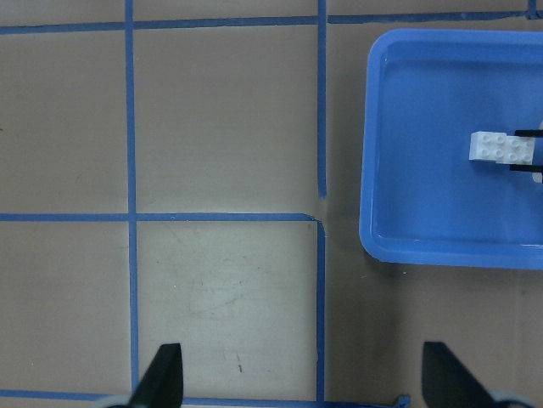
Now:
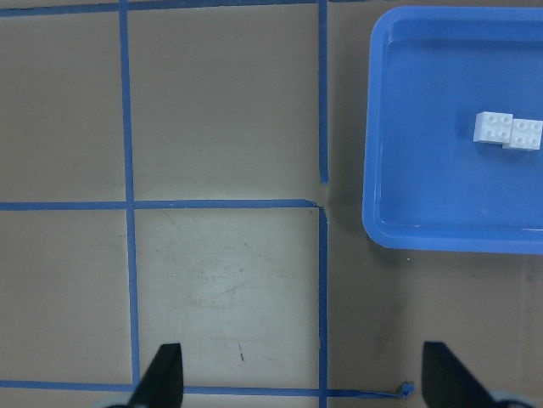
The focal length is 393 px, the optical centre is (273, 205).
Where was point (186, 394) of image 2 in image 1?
[184, 404]
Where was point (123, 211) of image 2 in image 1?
[125, 223]
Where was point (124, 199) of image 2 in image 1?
[126, 211]
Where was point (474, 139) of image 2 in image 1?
[470, 158]
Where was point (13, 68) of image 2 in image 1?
[21, 83]
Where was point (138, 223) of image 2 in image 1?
[140, 235]
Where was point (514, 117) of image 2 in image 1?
[507, 136]
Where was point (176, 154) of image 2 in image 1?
[178, 168]
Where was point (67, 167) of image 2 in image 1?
[71, 180]
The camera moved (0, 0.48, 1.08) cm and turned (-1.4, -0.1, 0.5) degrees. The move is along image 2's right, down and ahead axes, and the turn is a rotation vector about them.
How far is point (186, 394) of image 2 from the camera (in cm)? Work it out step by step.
Match in image 1: (184, 404)
Lens distortion: small
With the camera's turn undone = (184, 404) rotated by (1.4, 0.1, -0.5) degrees = (187, 393)
Disparity in x = 187 − 186 = 1 px, too small to triangulate
Depth by eye ≈ 50.9 cm
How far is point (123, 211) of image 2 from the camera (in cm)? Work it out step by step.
Match in image 1: (125, 223)
Lens distortion: small
With the camera's turn undone = (125, 223) rotated by (1.4, 0.1, -0.5) degrees = (126, 215)
Disparity in y = 215 − 211 = 4 px, too small to triangulate
Depth by eye ≈ 49.7 cm
